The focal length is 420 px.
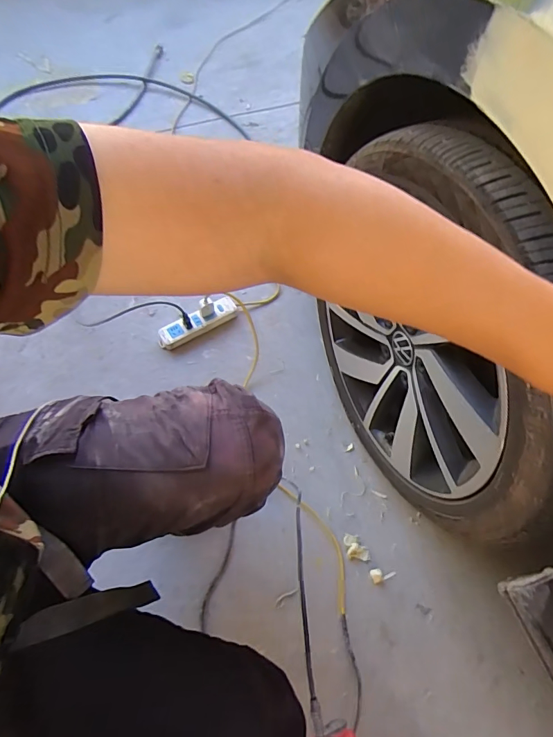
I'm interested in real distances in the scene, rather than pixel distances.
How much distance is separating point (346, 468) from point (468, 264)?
28.60 inches

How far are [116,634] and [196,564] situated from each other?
300mm

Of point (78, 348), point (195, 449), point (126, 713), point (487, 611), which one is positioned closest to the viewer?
point (195, 449)

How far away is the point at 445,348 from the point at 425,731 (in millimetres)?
645

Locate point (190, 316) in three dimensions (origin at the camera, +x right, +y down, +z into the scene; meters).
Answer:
(-0.209, -0.125, 1.017)

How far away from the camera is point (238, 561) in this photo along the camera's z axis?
2.687 feet

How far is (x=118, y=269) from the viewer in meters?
0.217

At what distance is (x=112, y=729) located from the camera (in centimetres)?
45.9

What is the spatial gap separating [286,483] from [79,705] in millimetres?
454

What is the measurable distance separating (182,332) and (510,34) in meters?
0.809

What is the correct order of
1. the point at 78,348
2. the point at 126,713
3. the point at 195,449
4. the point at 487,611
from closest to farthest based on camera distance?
the point at 195,449 → the point at 126,713 → the point at 487,611 → the point at 78,348

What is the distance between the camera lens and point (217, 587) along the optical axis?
0.793 m

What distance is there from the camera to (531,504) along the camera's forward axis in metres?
0.478

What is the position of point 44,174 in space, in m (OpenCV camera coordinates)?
(-0.105, -0.087, 0.189)

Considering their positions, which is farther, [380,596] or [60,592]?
[380,596]

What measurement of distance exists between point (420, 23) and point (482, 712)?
0.998m

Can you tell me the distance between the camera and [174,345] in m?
1.017

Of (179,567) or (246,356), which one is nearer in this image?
(179,567)

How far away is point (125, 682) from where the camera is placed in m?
0.494

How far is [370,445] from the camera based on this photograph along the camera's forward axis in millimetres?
861

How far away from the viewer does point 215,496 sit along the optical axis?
0.433 m

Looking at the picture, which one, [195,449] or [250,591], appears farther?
[250,591]

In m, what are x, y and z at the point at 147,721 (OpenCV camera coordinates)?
(-0.144, 0.397, 0.471)
